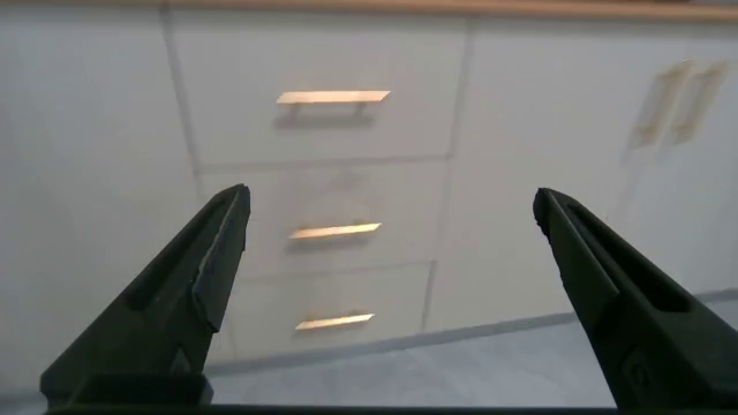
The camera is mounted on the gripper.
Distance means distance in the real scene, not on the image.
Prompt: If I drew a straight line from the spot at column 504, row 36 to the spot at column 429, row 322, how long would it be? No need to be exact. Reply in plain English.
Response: The actual distance between the spot at column 504, row 36 and the spot at column 429, row 322 is close to 54cm.

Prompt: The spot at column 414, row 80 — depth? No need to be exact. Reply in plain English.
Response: The depth at the spot at column 414, row 80 is 51cm.

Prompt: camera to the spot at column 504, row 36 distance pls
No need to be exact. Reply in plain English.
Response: Relative to the camera, the spot at column 504, row 36 sits at a depth of 51cm.

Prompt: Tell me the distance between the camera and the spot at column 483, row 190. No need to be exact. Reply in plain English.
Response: Along the camera's viewing axis, the spot at column 483, row 190 is 63cm out.

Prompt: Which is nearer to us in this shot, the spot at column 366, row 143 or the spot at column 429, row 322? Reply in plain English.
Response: In this photo, of the spot at column 366, row 143 and the spot at column 429, row 322, the one closer to the camera is the spot at column 366, row 143.

